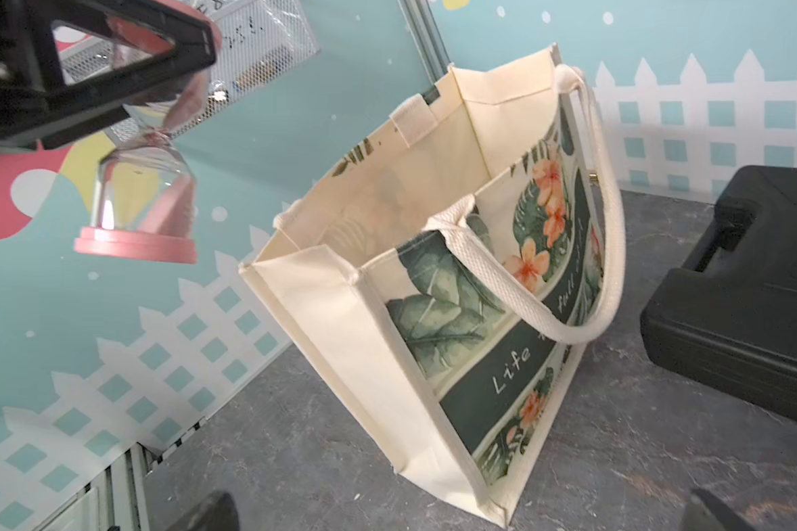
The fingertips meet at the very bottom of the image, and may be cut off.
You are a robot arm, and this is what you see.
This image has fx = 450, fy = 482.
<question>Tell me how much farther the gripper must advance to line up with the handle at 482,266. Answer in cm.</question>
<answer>17.5 cm</answer>
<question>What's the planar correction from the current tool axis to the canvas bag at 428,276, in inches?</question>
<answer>0.9 in to the left / 1.6 in down</answer>
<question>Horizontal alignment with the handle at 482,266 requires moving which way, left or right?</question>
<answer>right</answer>
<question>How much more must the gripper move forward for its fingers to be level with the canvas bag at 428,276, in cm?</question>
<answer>18.3 cm</answer>
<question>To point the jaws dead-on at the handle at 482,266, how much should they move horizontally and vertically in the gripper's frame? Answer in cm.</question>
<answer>1.1 cm to the right / 2.9 cm down</answer>
